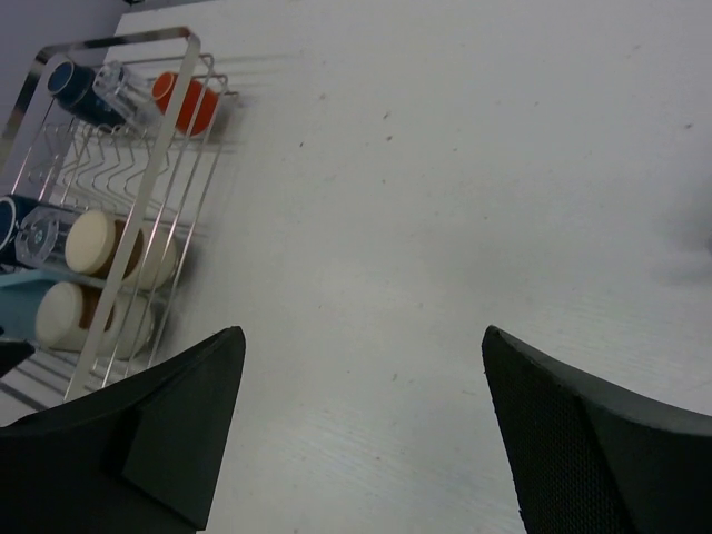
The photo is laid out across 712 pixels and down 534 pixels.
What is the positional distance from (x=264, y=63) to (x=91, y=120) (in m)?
0.246

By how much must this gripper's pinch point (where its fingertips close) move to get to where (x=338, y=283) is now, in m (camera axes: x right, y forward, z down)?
(-0.023, 0.267, -0.009)

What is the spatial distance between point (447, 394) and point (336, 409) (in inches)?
3.98

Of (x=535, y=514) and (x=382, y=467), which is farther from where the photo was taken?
(x=382, y=467)

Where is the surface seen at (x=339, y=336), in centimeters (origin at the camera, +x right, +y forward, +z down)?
(-2.3, 40.2, 5.7)

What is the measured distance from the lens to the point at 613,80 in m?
0.354

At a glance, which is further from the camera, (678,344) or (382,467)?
(382,467)

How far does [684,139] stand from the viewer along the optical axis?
1.054ft

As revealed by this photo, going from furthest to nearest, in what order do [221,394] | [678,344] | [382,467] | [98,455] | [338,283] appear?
[338,283] → [382,467] → [678,344] → [221,394] → [98,455]

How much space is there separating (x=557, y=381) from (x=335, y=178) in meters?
0.382

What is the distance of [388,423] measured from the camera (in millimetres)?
363

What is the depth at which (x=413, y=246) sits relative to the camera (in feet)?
1.289

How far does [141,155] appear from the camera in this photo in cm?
59.4

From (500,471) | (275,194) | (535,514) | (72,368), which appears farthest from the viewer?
(72,368)

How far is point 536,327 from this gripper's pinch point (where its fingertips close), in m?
0.228

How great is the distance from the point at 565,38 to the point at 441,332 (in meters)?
0.279

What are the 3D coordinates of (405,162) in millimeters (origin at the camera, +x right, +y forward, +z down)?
(39, 418, -106)

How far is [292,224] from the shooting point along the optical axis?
0.458m

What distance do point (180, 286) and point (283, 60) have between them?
0.296 metres

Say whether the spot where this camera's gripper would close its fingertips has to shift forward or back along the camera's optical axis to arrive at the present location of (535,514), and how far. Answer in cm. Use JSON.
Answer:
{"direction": "back", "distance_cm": 4.6}

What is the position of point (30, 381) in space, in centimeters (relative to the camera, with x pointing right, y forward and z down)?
(-44.8, 58.0, 14.4)

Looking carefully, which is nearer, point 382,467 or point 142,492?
point 142,492

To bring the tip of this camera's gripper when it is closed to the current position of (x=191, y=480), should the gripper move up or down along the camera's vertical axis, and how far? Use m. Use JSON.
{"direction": "down", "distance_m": 0.031}

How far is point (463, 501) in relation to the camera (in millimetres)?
325

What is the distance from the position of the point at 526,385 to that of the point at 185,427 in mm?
81

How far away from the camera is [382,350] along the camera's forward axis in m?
0.381

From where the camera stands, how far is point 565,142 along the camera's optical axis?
358 millimetres
